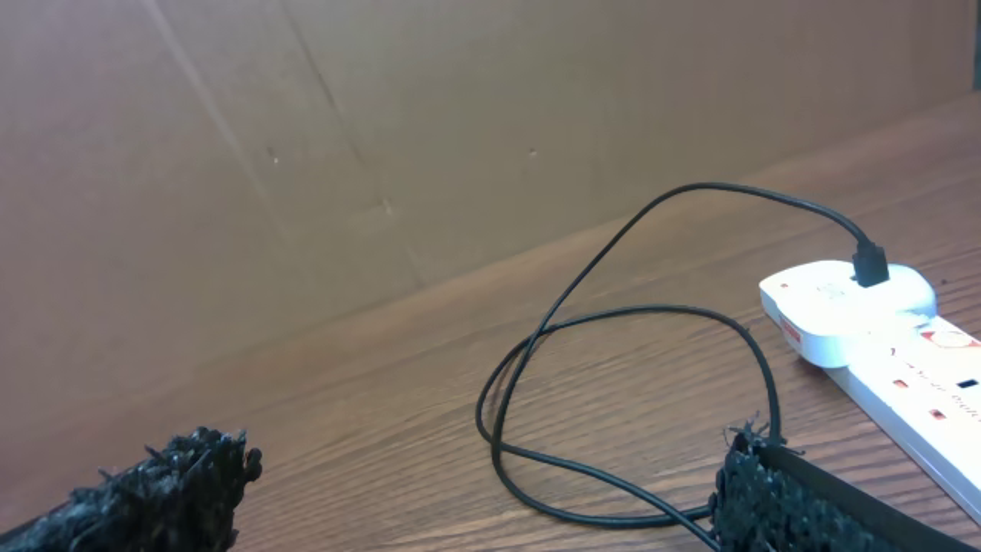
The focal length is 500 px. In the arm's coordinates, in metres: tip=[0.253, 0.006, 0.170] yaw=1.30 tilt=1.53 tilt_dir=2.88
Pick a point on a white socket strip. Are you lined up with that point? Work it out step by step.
White socket strip: at (888, 345)
Spot straight below the gripper: below the image
Gap right in the image ≈ 0.171 m
Gap up in the image ≈ 0.152 m
Image right, in the arm's axes = (cos(yaw), sin(yaw)) = (cos(1.30), sin(1.30)) = (0.267, 0.964)
Image up, in the arm's axes = (-sin(yaw), cos(yaw)) = (-0.964, 0.267)
Move = gap right * image right + gap up * image up = 0.171 * (0.267, 0.964) + 0.152 * (-0.964, 0.267) = (-0.101, 0.205) m
Goal = tip + move = (0.253, 0.006) + (-0.101, 0.205) = (0.152, 0.211) m
Distance to move = sqrt((-0.101)^2 + 0.205^2) = 0.229 m
Lined up (within 0.02 m)? 0.229 >= 0.02, so no
